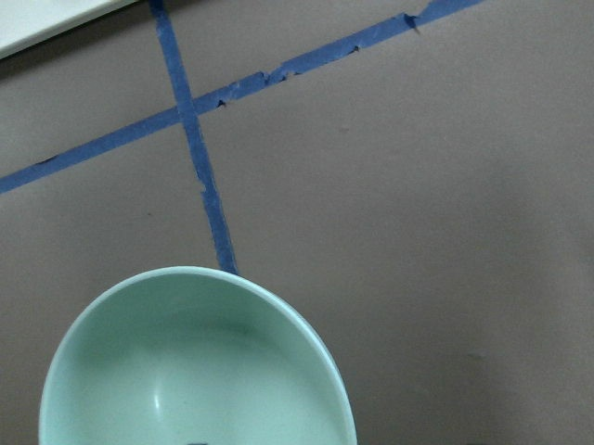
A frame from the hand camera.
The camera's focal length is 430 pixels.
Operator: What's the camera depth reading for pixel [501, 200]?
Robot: Looks like 7.8 inches.
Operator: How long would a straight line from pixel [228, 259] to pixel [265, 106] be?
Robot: I'd say 3.3 inches.
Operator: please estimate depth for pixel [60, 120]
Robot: Looks like 10.1 inches.
